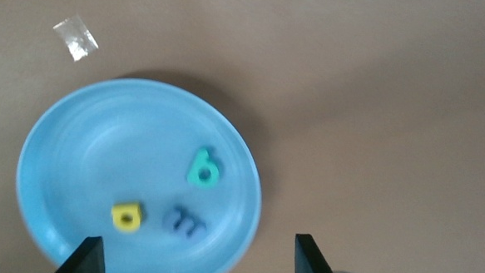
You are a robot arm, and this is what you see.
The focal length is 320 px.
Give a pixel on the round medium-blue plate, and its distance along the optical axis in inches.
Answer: <69, 157>, 10.7in
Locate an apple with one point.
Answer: not in frame
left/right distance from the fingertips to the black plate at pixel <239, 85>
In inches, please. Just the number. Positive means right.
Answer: black plate not visible
